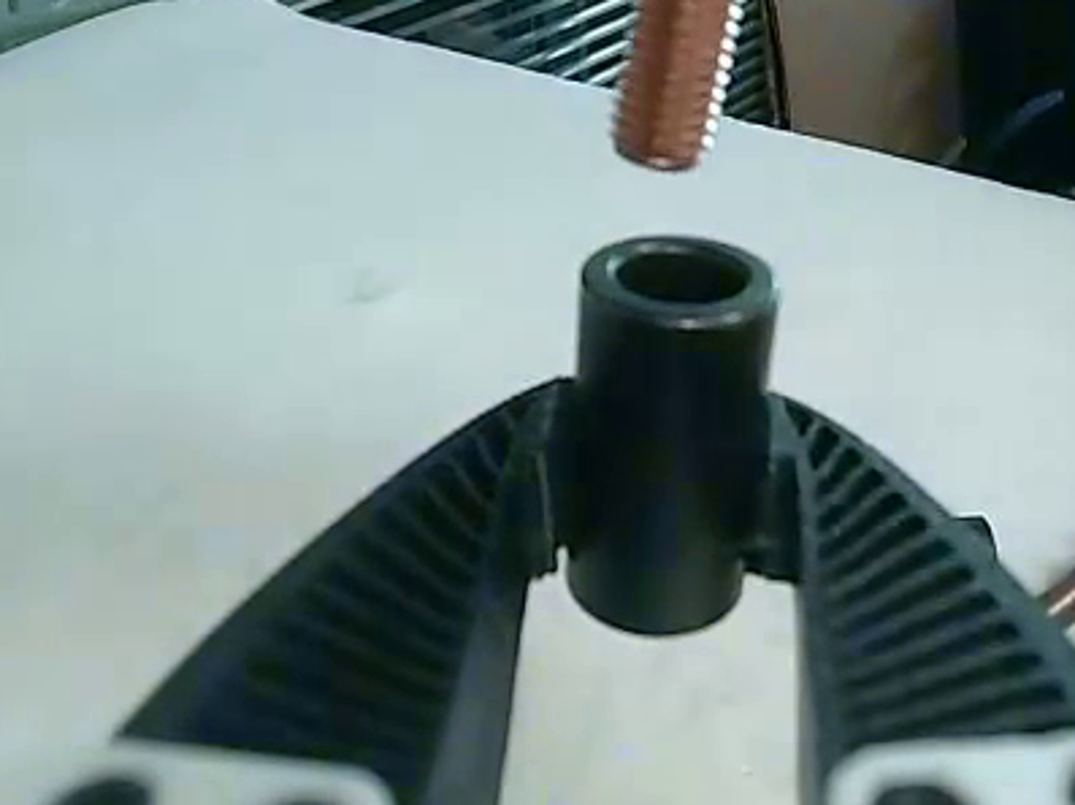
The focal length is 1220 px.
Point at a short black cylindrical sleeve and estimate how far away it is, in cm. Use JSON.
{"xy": [672, 426], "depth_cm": 12.1}
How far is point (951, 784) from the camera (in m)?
0.08
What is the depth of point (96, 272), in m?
0.48
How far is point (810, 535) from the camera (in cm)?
10.8
